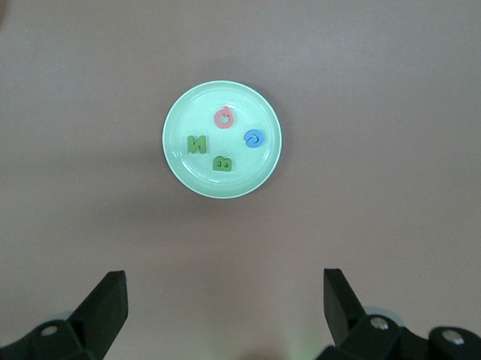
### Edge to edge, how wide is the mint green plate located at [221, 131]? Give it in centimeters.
About 19.8 centimeters.

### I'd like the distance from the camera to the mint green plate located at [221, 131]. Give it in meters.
About 0.575 meters.

